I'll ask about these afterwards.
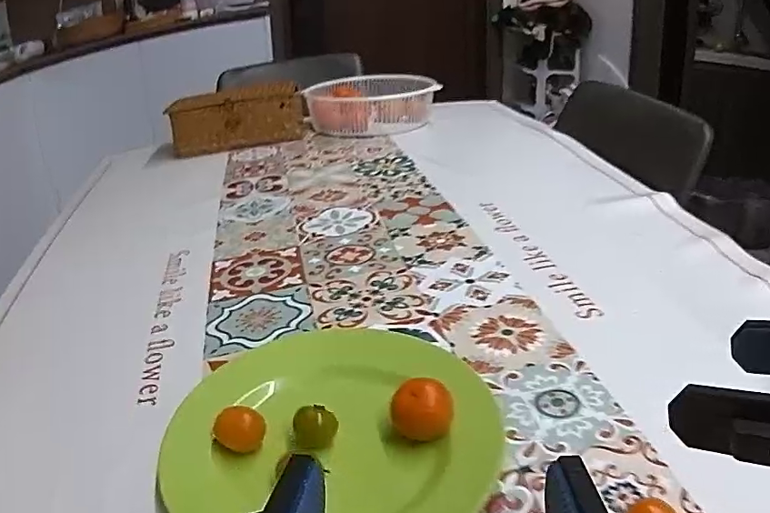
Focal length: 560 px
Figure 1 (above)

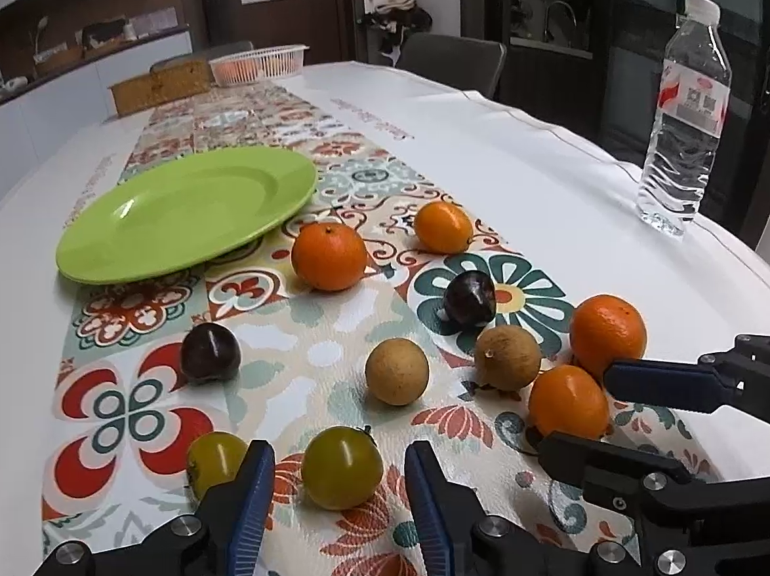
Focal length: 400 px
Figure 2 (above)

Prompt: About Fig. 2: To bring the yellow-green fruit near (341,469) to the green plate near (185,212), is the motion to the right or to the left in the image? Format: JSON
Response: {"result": "left"}

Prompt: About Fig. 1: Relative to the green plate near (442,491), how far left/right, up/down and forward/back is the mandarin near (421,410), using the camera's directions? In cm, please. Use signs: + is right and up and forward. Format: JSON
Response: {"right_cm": -1.2, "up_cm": 4.3, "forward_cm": 2.9}

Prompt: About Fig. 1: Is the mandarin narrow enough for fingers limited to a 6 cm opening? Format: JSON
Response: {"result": true}

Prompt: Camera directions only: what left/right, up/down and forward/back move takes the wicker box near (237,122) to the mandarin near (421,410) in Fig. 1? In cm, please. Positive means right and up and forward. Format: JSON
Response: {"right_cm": 35.3, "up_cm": -42.3, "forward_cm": -59.8}

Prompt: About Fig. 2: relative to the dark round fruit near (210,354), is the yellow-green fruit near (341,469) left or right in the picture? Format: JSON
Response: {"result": "right"}

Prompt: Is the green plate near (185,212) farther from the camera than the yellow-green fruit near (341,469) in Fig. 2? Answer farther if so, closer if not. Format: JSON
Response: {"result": "farther"}

